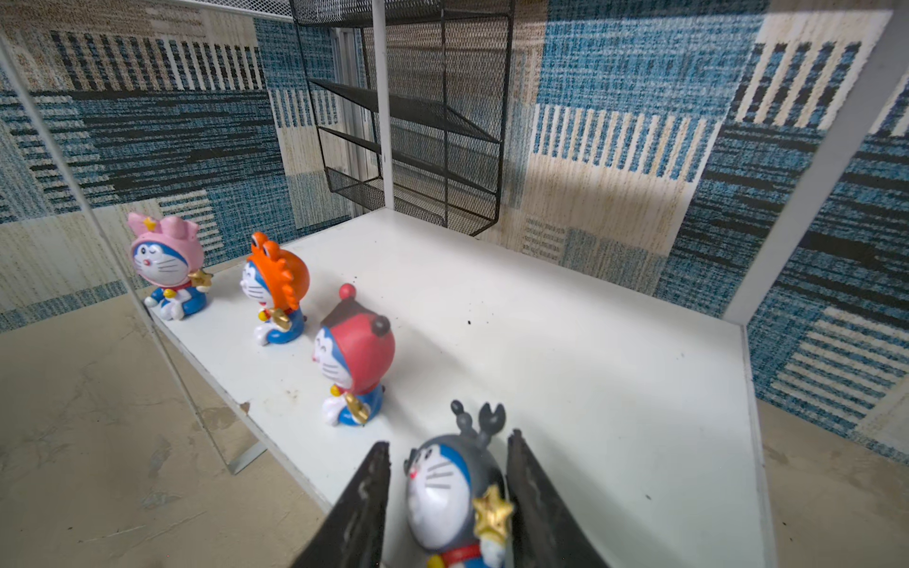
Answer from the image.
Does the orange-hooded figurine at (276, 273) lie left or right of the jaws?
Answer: Left
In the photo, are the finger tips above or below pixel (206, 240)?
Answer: Below
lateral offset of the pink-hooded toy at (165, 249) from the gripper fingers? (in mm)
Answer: 140 millimetres to the left
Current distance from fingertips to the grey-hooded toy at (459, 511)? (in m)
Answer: 0.015 metres
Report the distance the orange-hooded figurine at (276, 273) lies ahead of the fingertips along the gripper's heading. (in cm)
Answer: 6.7 centimetres
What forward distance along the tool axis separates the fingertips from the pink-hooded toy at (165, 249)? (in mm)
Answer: 89 millimetres
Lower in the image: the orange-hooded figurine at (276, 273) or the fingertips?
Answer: The fingertips
